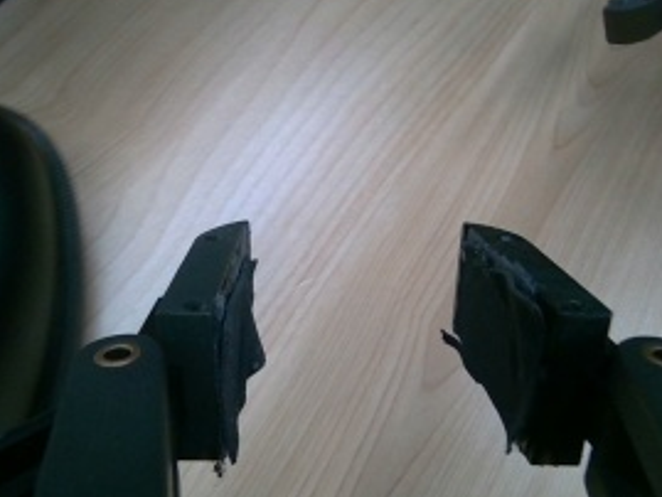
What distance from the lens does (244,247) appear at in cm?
10.2

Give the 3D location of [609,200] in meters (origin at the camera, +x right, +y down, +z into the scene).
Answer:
(0.122, -0.021, 0.240)

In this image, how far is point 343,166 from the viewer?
0.716ft

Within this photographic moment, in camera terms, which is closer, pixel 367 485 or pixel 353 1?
pixel 367 485

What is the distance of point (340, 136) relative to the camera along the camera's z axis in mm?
223

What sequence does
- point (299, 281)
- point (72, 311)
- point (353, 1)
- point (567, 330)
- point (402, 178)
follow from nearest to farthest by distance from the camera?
1. point (567, 330)
2. point (72, 311)
3. point (299, 281)
4. point (402, 178)
5. point (353, 1)

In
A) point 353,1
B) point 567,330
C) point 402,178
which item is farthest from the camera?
point 353,1

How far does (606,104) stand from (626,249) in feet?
0.246

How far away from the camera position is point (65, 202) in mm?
184

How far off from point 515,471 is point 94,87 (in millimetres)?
213

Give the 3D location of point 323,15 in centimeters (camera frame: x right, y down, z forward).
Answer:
(-0.4, -10.6, 24.5)

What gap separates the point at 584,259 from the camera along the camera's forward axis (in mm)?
226

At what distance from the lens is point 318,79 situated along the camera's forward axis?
23.1 centimetres

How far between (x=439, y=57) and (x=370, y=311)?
0.128 m

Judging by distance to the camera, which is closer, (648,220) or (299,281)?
(299,281)

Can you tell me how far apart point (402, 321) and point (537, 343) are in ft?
0.400

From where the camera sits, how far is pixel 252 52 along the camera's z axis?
229 mm

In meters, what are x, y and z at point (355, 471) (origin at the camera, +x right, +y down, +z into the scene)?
(0.008, 0.074, 0.176)

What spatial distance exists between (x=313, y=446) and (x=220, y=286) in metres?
0.112

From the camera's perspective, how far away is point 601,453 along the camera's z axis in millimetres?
76

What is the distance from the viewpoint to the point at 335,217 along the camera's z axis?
8.22 inches

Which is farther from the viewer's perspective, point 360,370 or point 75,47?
point 75,47

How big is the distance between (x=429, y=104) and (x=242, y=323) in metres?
0.173
